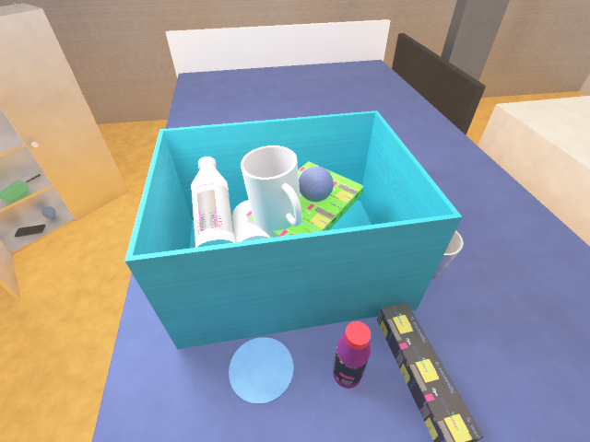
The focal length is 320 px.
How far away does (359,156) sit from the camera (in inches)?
26.31

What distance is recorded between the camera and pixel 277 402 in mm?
448

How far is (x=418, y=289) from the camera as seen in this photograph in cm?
50.4

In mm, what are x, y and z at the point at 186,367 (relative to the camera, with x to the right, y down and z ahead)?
(-163, 222, 483)

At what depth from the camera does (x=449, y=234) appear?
0.42 m

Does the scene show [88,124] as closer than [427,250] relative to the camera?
No

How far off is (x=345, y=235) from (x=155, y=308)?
265 mm

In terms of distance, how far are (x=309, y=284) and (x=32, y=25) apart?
5.779 ft

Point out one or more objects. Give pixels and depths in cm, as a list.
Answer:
- ball [315, 183]: 48.3 cm
- mug [273, 190]: 42.4 cm
- bottle [211, 206]: 49.1 cm

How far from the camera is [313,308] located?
488 mm

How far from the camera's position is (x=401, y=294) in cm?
50.5

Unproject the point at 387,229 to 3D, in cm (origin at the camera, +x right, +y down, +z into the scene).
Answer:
(11.3, 1.1, 39.0)

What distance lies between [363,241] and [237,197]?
366 millimetres

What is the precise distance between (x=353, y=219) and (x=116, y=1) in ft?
8.31

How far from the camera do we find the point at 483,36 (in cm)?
170.8

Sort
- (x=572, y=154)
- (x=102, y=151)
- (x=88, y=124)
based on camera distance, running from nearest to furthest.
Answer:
(x=572, y=154) < (x=88, y=124) < (x=102, y=151)

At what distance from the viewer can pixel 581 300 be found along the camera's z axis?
562 millimetres
